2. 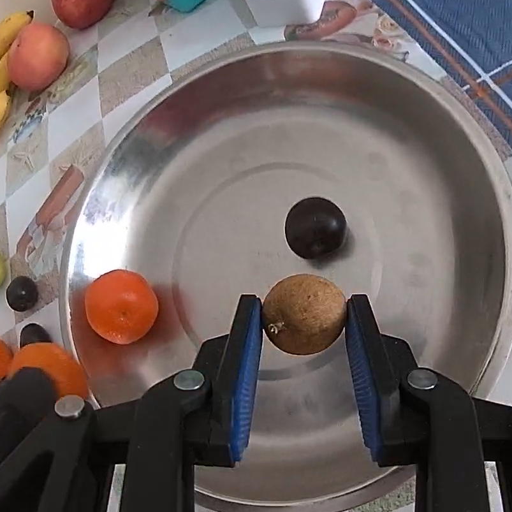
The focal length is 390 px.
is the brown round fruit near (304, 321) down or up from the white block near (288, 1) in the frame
Down
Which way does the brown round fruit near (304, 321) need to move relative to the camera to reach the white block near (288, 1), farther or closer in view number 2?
Farther
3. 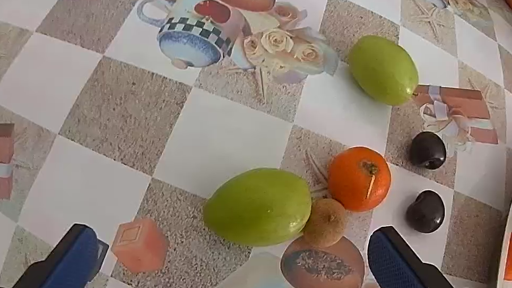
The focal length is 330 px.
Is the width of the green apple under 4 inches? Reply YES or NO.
YES
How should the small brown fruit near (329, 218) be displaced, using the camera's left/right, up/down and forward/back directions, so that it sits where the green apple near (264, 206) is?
1.4 inches left, 0.4 inches up, 0.4 inches back
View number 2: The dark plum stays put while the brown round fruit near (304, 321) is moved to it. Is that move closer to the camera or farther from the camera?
Farther
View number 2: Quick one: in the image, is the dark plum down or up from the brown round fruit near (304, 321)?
Up
